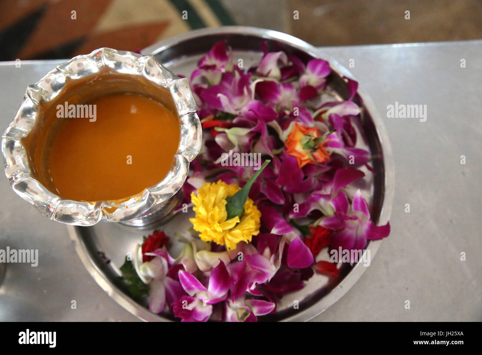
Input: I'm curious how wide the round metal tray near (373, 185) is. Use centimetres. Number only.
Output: 28.5
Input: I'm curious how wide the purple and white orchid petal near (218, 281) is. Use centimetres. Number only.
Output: 1.7
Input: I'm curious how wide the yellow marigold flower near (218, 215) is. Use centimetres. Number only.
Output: 5.7
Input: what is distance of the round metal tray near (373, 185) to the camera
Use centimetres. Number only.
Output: 44.1
